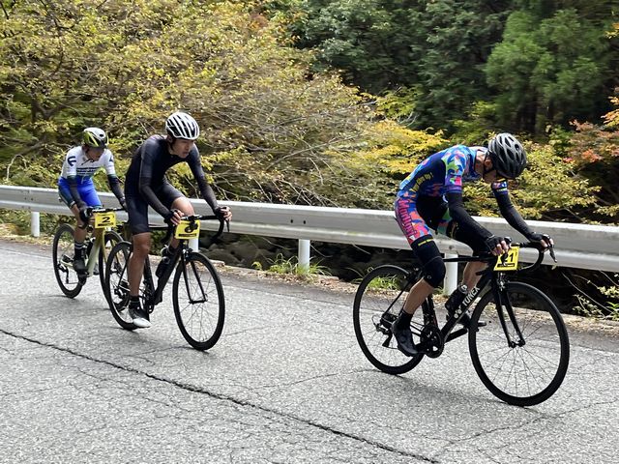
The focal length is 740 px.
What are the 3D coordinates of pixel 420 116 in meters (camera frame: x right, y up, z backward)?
(3.42, 3.57, -22.92)

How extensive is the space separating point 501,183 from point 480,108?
51.7 feet

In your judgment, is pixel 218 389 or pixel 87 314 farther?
pixel 87 314

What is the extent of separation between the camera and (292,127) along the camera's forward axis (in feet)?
61.1

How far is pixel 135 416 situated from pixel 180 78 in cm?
1398

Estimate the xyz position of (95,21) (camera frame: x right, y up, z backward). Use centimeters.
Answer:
(-490, 481, -1697)

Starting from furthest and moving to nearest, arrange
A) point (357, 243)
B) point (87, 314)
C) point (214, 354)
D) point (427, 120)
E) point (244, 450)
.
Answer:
point (427, 120) > point (357, 243) > point (87, 314) > point (214, 354) > point (244, 450)

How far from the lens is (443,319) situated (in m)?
7.34

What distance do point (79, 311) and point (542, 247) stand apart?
4.83 m

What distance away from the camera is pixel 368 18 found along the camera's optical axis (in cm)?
2494

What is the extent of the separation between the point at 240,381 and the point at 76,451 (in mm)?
1487

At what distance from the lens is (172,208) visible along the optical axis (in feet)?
22.4

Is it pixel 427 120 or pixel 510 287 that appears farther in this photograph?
pixel 427 120

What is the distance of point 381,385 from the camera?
529 centimetres

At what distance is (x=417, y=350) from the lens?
5430mm

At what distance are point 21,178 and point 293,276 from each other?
32.8ft

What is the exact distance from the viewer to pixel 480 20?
21.6 m

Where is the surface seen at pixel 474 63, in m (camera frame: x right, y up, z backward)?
(4.98, 5.10, -22.39)

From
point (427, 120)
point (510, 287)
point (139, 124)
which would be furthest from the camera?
point (427, 120)

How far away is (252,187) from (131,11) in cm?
513

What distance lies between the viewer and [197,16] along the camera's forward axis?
18.9m

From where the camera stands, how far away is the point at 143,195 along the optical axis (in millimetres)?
6238
